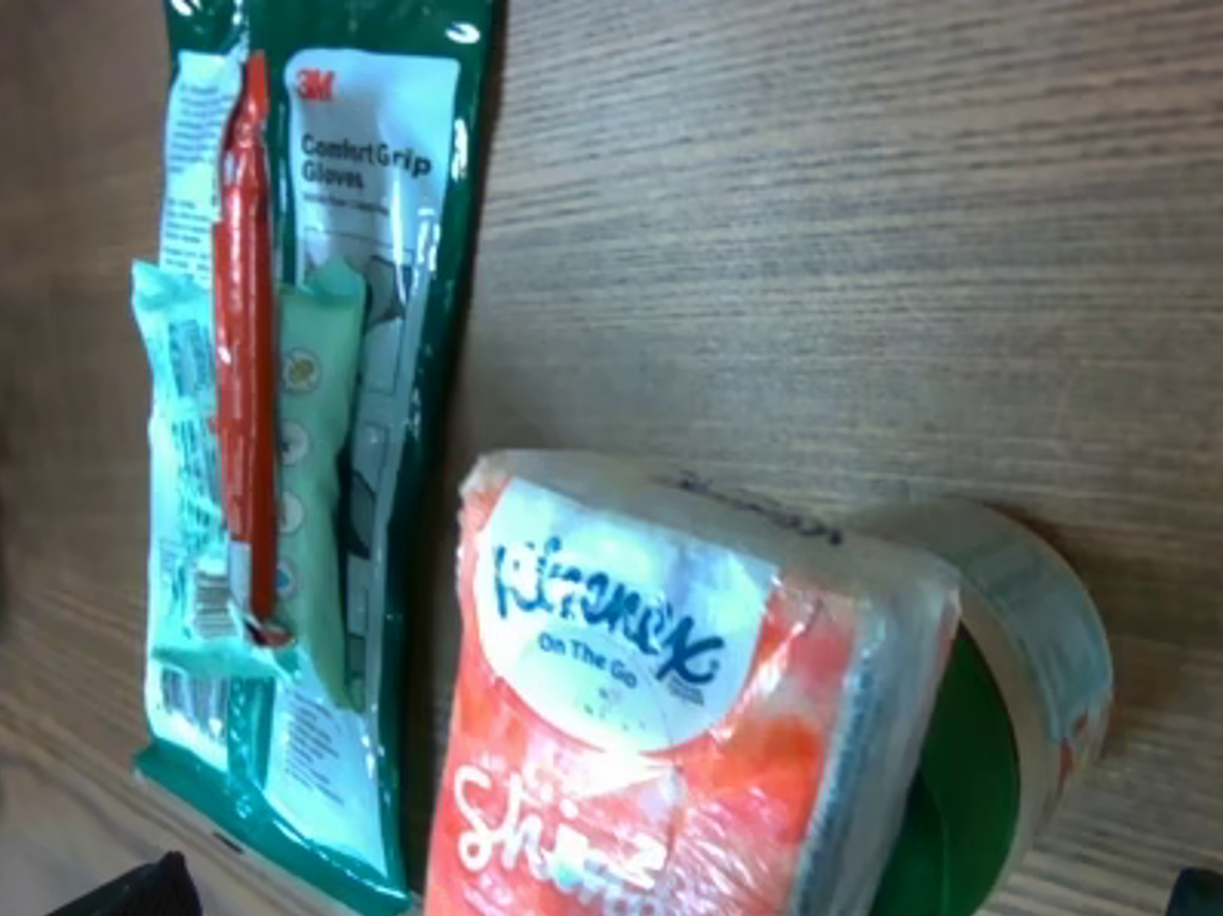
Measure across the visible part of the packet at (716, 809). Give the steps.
Actual size ~ 5.3 cm
Edges: (452, 735), (887, 857)
Size in pixels = sqrt((887 - 452)**2 + (857 - 735)**2) = 452 px
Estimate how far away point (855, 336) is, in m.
0.20
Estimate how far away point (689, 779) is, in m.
0.10
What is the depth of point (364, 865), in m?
0.32
